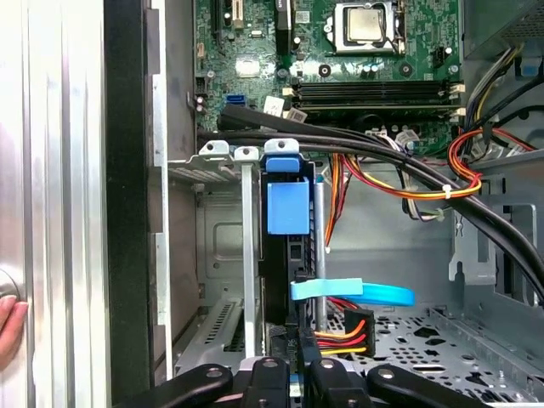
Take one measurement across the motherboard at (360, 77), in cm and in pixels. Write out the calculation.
Real span: about 24.1 cm
Edge pixels: (196, 77), (460, 77)
Span in the image = 460 - 196 = 264 px
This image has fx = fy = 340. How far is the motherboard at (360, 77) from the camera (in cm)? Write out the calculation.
Depth = focal length * real span / span in the image = 340 * 24.1 / 264 = 31.0 cm
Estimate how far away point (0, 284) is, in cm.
32.6
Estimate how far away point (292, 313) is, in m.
0.174
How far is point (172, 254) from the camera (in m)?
0.238
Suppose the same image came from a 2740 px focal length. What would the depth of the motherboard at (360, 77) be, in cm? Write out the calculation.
Depth = focal length * real span / span in the image = 2740 * 24.1 / 264 = 250.1 cm
